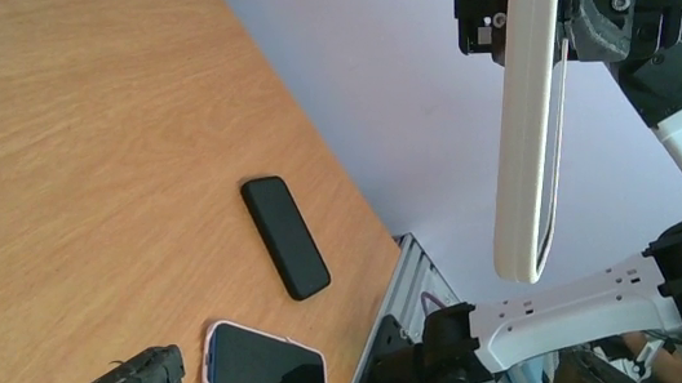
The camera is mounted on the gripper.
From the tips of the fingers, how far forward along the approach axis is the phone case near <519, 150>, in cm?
Around 5.5 cm
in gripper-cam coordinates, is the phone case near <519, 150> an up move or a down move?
Up
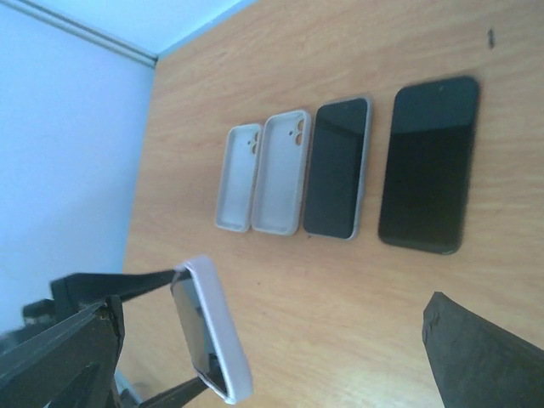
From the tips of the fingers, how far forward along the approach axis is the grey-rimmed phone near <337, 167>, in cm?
Around 26.2 cm
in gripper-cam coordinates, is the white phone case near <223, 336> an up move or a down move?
Down
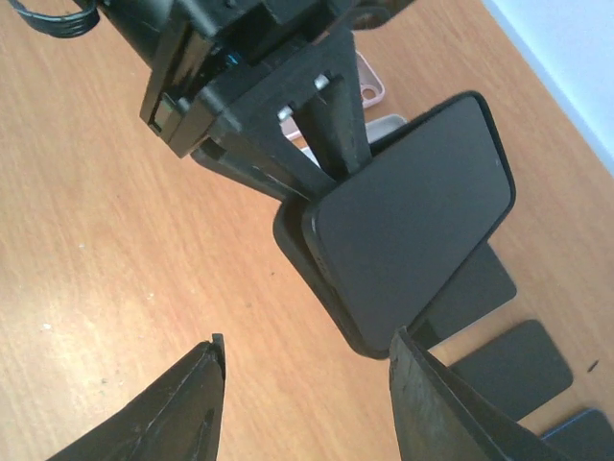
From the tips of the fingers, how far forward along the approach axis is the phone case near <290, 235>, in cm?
Around 6.5 cm
